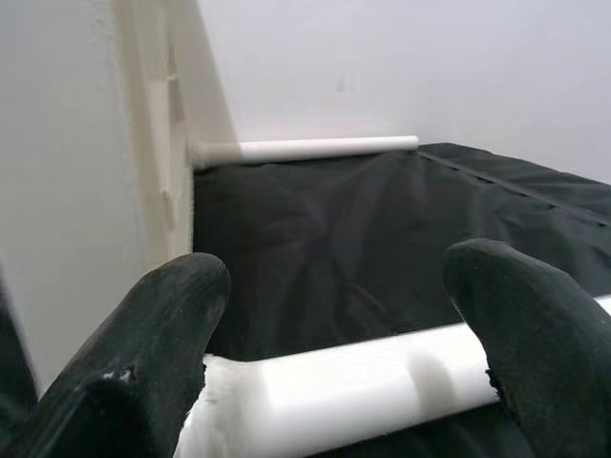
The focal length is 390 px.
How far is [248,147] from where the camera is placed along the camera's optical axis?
2.022ft

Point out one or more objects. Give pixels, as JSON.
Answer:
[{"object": "tube", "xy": [363, 379]}]

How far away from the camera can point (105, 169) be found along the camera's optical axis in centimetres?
10.3

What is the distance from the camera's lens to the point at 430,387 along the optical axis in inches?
5.51

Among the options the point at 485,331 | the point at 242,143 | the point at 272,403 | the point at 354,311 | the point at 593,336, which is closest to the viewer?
the point at 593,336

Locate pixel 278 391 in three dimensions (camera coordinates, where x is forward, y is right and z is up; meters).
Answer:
(0.135, -0.009, -0.059)

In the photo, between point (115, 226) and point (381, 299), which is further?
point (381, 299)

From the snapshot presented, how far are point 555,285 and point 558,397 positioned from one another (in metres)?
0.02

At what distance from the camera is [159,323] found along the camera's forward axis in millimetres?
65

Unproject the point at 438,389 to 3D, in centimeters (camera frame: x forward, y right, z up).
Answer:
(14.0, 4.9, -6.1)

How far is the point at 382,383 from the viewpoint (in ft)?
0.46

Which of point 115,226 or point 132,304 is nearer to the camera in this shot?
point 132,304

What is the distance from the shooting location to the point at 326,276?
299mm

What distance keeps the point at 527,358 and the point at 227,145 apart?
589 mm

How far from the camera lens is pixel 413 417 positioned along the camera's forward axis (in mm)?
140

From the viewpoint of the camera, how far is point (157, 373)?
62 mm

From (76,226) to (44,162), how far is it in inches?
0.74

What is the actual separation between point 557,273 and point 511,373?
21 millimetres
